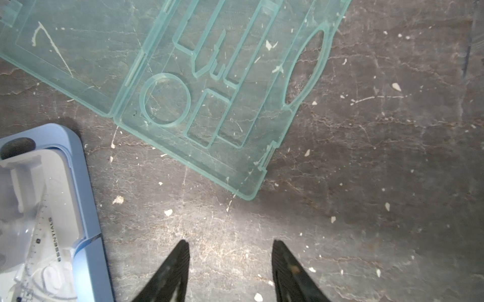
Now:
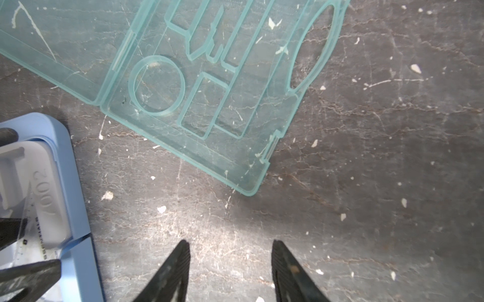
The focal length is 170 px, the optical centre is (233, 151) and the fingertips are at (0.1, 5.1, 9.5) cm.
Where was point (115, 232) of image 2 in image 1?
[125, 233]
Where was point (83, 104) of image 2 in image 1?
[97, 115]
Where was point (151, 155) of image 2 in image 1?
[158, 163]
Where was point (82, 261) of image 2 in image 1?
[93, 260]
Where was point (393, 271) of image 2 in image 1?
[378, 269]
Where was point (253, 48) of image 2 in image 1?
[252, 67]
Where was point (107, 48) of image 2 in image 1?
[119, 66]
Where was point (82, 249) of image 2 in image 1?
[93, 249]
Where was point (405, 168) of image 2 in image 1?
[388, 175]
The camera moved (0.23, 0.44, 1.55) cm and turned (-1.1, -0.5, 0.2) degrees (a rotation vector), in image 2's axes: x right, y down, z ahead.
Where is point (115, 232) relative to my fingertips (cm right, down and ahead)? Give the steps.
Match in image 1: (125, 233)
Lens distortion: small
Corrected for the turn = (125, 233) rotated by (1.1, 0.5, -0.2) degrees = (128, 229)
Parallax in x = 128 - 115 = 13 px
Pixels from centre = 128 - 233 = -105 px
Depth = (focal length * move right - pixels from centre * move ahead) / parallax = (170 * 0.23 - (-105) * 1.55) / 13 = (39.1 - (-162.75)) / 13 = 201.85 / 13 = 15.5 cm
Right of the camera: about -10.7 cm
Down from the camera: about 6.9 cm
From the fingertips = (right, down, depth) - fingertips = (-10.7, 6.9, 15.5) - (0.1, 5.1, 9.5) = (-10.8, 1.8, 6.0) cm
Between the fingers? no
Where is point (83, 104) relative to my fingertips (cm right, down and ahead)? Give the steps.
Match in image 1: (97, 115)
Lens distortion: small
Corrected for the turn = (97, 115) rotated by (1.1, 0.5, -0.2) degrees = (99, 112)
Parallax in x = 99 - 83 = 16 px
Pixels from centre = 99 - 233 = -134 px
Depth = (focal length * move right - pixels from centre * move ahead) / parallax = (170 * 0.23 - (-134) * 1.55) / 16 = (39.1 - (-207.7)) / 16 = 246.8 / 16 = 15.4 cm
Right of the camera: about -13.6 cm
Down from the camera: about -4.0 cm
From the fingertips = (right, down, depth) - fingertips = (-13.6, -4.0, 15.4) - (0.1, 5.1, 9.5) = (-13.7, -9.1, 5.9) cm
Between the fingers? no
